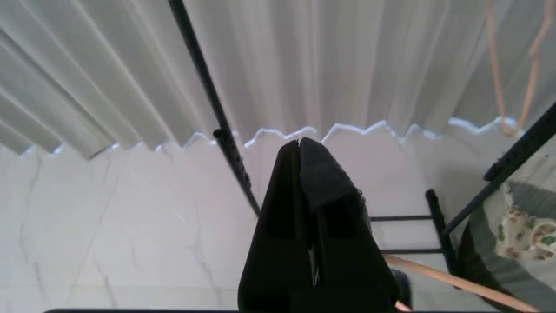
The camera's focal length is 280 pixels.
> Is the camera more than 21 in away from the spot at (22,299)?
Yes
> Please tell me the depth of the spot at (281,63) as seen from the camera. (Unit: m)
Approximately 1.195 m
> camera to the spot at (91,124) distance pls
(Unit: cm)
Approximately 150.9 cm
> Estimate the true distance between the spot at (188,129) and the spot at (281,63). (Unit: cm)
Approximately 69.9 cm
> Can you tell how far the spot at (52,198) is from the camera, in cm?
Approximately 152.6 cm
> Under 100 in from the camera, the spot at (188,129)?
Yes
